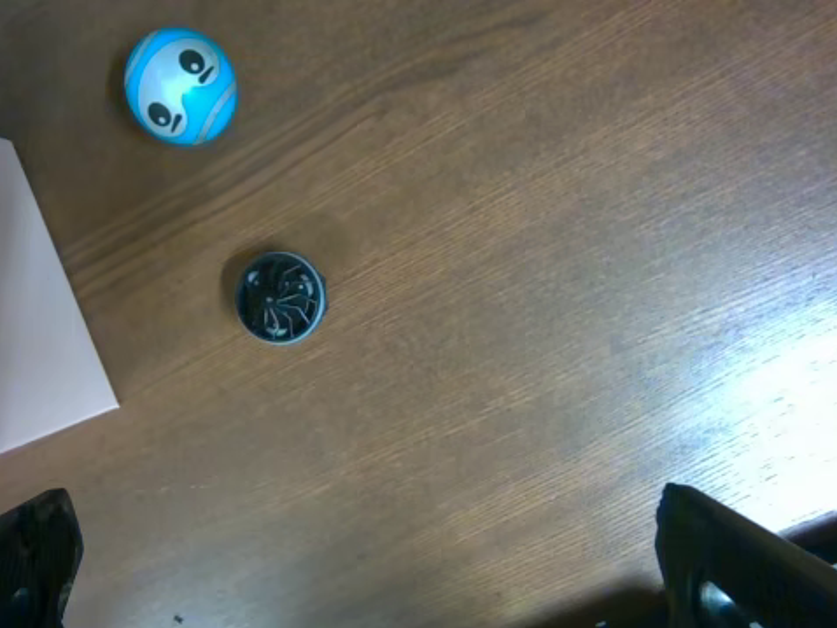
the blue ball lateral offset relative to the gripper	Left: 89 mm.
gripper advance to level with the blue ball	238 mm.
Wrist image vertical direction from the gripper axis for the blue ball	Up.
